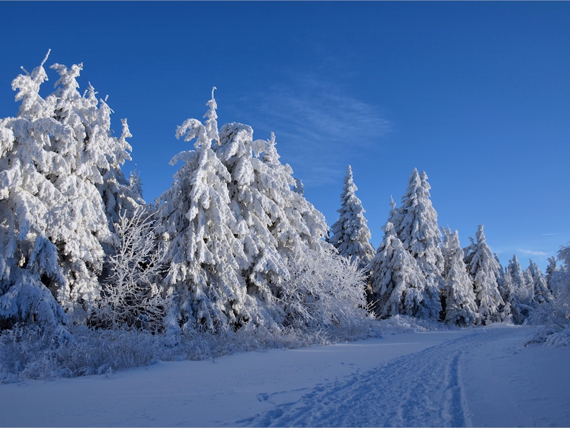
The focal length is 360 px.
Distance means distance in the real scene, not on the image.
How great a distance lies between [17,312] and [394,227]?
2992 centimetres

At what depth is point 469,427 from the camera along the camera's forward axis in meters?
4.89

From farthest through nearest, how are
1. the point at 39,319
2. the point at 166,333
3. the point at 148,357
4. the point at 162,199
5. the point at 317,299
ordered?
the point at 317,299, the point at 162,199, the point at 166,333, the point at 39,319, the point at 148,357

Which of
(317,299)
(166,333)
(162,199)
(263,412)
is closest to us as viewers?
(263,412)

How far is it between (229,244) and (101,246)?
5.38 meters

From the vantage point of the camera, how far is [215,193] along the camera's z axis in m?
15.5

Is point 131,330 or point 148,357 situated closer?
point 148,357

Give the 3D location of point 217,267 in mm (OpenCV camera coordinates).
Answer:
(-2961, 2365, 15705)

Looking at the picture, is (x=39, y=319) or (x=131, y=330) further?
(x=131, y=330)

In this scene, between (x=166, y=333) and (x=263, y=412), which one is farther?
(x=166, y=333)

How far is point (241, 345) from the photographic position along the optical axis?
13.2 meters

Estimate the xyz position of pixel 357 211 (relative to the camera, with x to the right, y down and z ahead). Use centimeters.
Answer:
(668, -27, 3343)

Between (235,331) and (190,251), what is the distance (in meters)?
4.17

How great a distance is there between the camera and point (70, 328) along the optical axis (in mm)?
12220

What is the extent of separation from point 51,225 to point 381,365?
40.5ft

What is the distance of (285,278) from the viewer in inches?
674

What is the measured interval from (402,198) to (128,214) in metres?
25.8

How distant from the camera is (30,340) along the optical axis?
32.3 feet

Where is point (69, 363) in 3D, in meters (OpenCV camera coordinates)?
(-5.03, 3.48, 8.20)

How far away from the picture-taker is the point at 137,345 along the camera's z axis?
9.95 metres

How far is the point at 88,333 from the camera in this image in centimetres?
1203

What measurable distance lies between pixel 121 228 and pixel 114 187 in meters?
3.19

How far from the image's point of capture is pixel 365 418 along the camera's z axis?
5.27 metres
